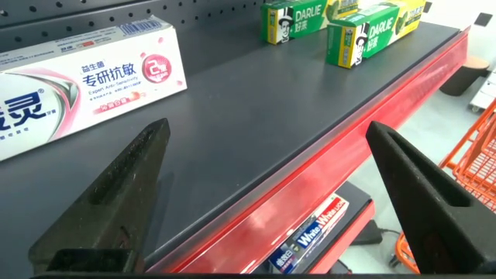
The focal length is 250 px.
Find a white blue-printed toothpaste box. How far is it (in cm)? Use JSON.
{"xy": [80, 78], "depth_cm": 21.2}
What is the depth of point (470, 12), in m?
1.823
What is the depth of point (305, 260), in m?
0.489
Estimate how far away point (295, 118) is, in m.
0.219
